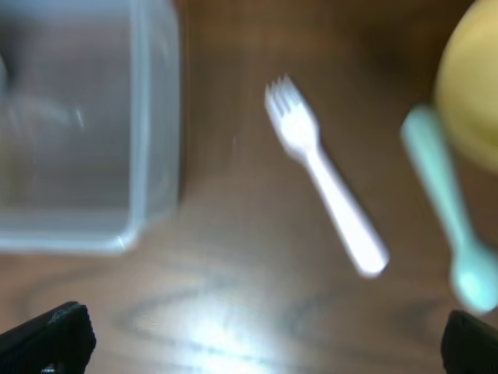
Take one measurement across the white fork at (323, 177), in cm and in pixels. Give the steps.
Real size ≈ 16.8 cm
Edge pixels: (273, 83), (376, 275)
Size in pixels = √((376 - 273)² + (275 - 83)²) = 218 px
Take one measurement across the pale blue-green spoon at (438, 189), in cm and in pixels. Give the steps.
Real size ≈ 15.4 cm
Edge pixels: (406, 119), (493, 307)
Size in pixels = √((493 - 406)² + (307 - 119)²) = 207 px
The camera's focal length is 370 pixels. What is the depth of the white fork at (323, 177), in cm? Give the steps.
Distance = focal length · real size / size in pixels = 370 · 16.8 / 218 = 28.5 cm
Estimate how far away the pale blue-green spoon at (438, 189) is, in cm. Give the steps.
Distance = focal length · real size / size in pixels = 370 · 15.4 / 207 = 27.5 cm
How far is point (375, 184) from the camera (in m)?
0.281
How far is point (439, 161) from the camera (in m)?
0.271
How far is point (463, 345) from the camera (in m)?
0.086
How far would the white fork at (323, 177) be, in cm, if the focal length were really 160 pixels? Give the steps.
Distance = focal length · real size / size in pixels = 160 · 16.8 / 218 = 12.3 cm
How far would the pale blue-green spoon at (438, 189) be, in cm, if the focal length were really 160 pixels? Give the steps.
Distance = focal length · real size / size in pixels = 160 · 15.4 / 207 = 11.9 cm
